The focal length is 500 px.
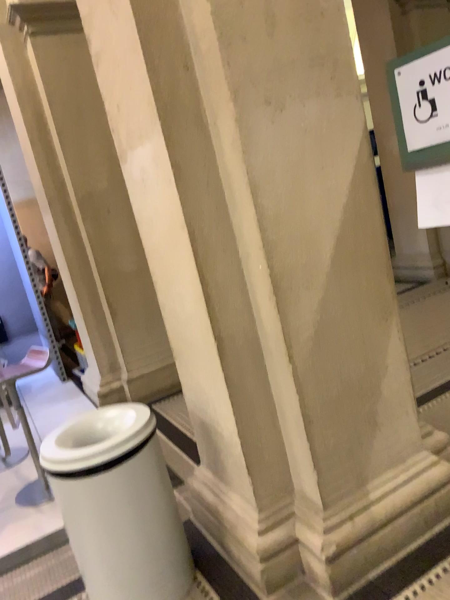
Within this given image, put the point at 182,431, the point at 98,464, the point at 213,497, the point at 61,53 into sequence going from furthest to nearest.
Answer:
the point at 61,53
the point at 182,431
the point at 213,497
the point at 98,464

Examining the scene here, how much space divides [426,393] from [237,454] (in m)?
1.83

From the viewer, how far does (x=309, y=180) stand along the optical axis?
1770mm

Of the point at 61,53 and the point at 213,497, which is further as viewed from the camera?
the point at 61,53

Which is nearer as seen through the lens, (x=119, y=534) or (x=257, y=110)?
(x=257, y=110)

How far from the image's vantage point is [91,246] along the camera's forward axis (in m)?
4.10

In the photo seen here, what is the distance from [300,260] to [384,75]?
78 cm

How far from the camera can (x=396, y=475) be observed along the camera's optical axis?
6.60 feet

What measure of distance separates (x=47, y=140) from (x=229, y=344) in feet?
9.63

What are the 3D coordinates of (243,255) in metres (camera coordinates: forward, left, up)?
(1.82, -0.07, 0.16)

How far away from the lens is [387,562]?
1919mm

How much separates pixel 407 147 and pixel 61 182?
2994mm

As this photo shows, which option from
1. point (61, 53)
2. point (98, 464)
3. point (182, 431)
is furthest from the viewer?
point (61, 53)

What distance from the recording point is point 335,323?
1854mm

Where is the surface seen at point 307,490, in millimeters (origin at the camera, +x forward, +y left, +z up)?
(1889, -307, -725)

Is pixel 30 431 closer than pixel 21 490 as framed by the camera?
No

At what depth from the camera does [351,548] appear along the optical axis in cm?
186

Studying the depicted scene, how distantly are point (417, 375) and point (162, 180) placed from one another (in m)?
2.54

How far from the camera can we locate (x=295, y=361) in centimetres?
178

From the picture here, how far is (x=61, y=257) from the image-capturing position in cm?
421

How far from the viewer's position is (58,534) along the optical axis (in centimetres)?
259

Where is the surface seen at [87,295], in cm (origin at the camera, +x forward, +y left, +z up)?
(425, 118, 2)

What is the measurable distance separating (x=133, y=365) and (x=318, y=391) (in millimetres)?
2638
